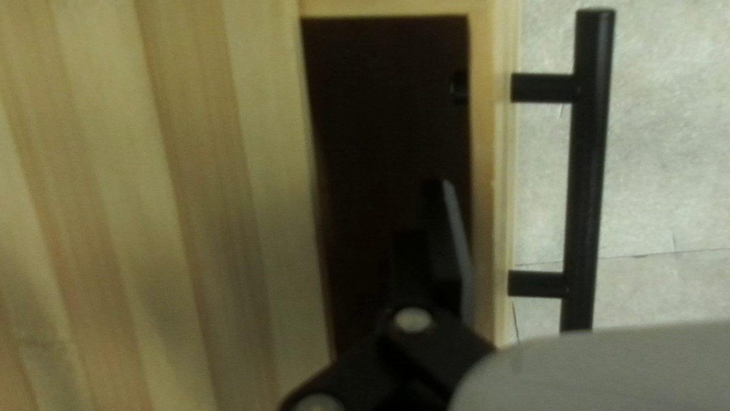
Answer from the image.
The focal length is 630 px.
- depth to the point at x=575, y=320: 228 millimetres
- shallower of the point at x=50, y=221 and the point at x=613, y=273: the point at x=50, y=221
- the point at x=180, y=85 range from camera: 150 millimetres
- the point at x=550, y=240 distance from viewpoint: 315 millimetres
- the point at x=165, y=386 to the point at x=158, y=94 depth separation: 40 millimetres
